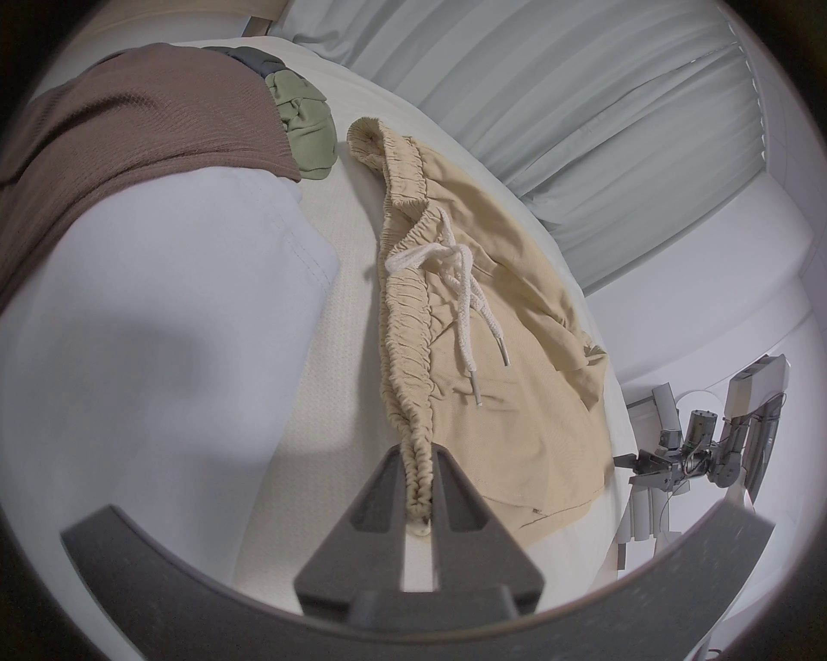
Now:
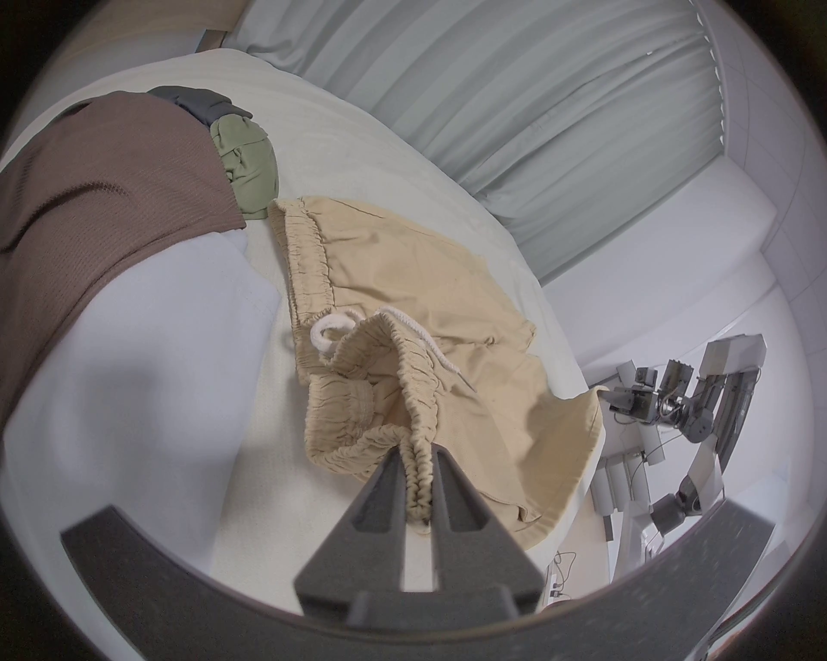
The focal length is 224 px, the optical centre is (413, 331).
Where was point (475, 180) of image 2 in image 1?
[522, 183]
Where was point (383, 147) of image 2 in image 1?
[435, 138]
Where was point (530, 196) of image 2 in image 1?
[577, 203]
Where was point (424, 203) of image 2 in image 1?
hidden
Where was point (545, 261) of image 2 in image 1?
[588, 272]
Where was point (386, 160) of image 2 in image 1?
[440, 150]
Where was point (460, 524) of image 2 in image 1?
on the gripper
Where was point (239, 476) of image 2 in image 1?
[264, 506]
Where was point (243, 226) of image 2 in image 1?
[297, 179]
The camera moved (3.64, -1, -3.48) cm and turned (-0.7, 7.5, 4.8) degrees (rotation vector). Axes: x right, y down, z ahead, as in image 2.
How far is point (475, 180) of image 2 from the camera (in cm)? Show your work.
Same point in image 1: (522, 183)
Lens distortion: too large to triangulate
Depth: about 112.2 cm
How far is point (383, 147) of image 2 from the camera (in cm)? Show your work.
Same point in image 1: (435, 138)
Lens distortion: too large to triangulate
Depth: about 53.3 cm
